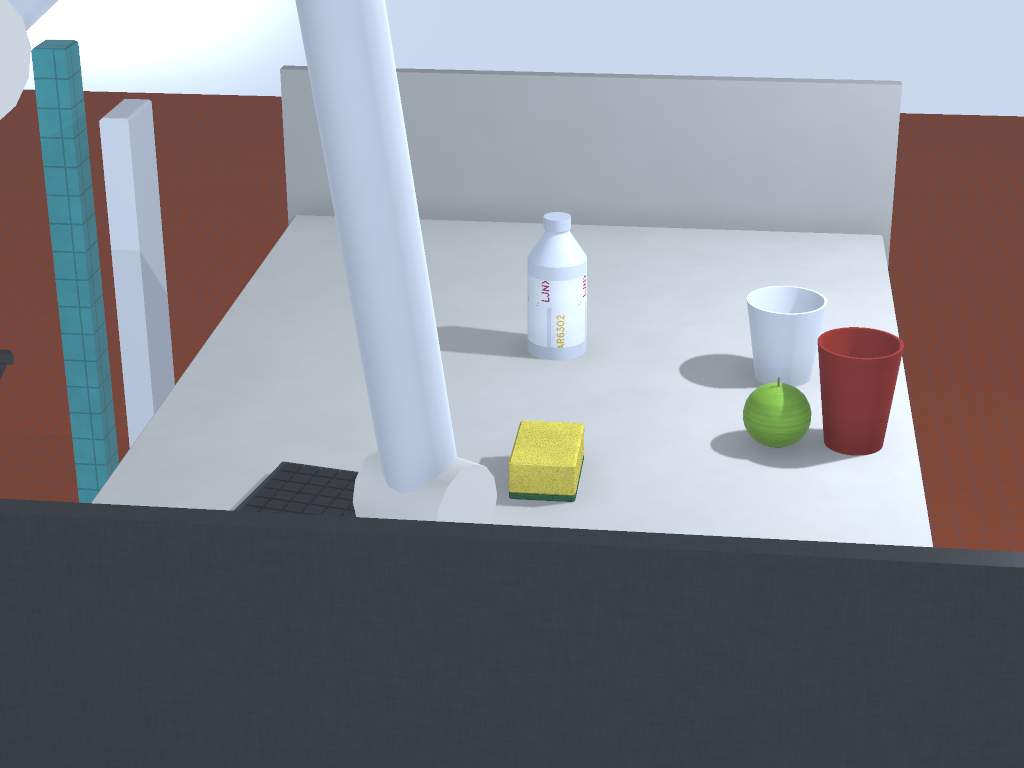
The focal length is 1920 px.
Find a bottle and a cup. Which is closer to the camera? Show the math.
Bottle: pixel (557, 292), depth ≈ 210.1 cm
Cup: pixel (857, 387), depth ≈ 186.6 cm
Comparison: 186.6 < 210.1
Answer: cup
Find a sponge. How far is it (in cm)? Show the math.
Pixel: (546, 461)
Edges: (509, 459), (582, 462)
Apparent size = √((582 − 509)² + (462 − 459)²) = 73 px
Real size ≈ 6.9 cm
Depth = focal length × real size / apparent size = 1920 × 6.9 / 73 = 181.5 cm
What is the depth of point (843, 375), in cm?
186.5
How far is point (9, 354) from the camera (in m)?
1.105
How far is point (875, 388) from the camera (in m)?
1.868
